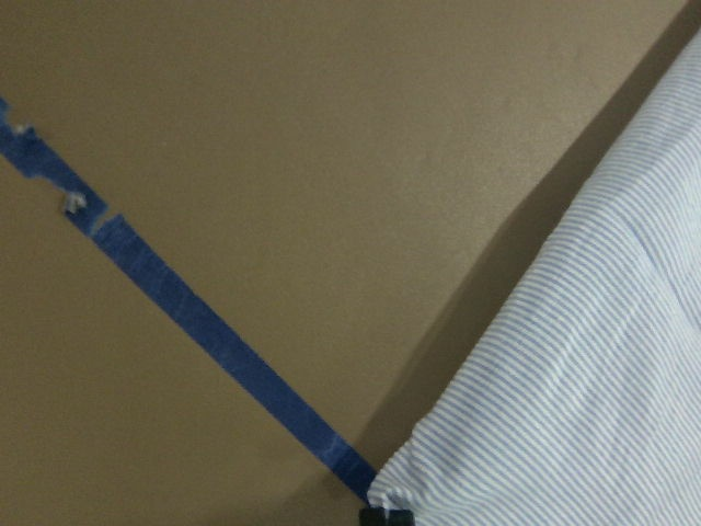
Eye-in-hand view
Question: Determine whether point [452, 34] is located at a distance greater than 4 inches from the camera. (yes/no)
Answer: yes

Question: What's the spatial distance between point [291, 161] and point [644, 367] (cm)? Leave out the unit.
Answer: 14.8

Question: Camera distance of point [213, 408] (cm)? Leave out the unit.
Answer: 15.5

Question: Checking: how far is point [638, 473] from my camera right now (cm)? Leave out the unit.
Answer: 18.7

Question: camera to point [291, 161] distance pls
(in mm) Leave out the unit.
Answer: 161

